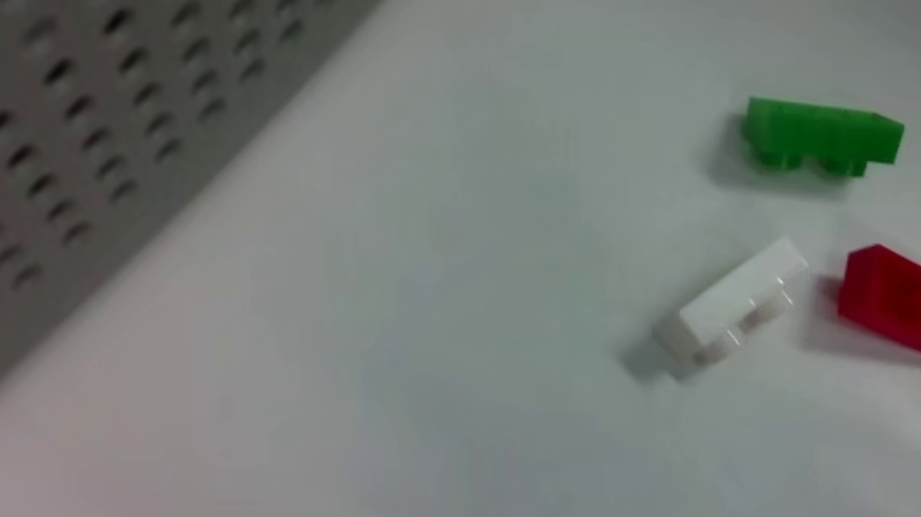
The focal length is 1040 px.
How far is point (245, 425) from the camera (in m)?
0.209
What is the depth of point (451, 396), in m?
0.217
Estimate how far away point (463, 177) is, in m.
0.230
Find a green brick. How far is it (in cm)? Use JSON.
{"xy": [788, 132], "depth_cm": 23.2}
